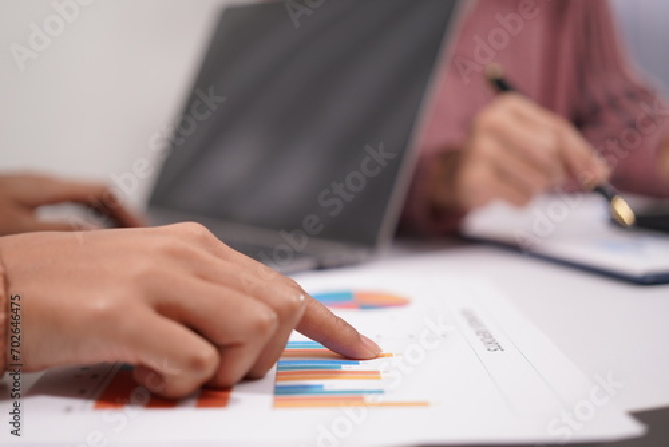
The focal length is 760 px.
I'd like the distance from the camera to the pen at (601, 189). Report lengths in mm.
473mm
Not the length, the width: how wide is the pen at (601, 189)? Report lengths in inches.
0.4in
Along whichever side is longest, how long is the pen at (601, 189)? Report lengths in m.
0.130m
